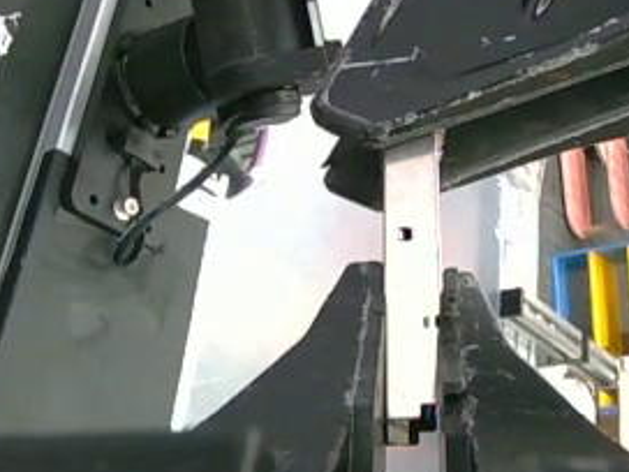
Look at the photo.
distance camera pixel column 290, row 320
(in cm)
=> Approximately 65.8 centimeters.
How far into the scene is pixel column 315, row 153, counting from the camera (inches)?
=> Approximately 28.0 inches.
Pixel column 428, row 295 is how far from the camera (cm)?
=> Approximately 12.9 centimeters.
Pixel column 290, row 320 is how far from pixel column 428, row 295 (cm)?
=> Approximately 53.2 centimeters.
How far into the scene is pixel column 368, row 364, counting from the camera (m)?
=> Approximately 0.103 meters.
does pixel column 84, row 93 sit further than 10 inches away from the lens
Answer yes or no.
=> Yes.
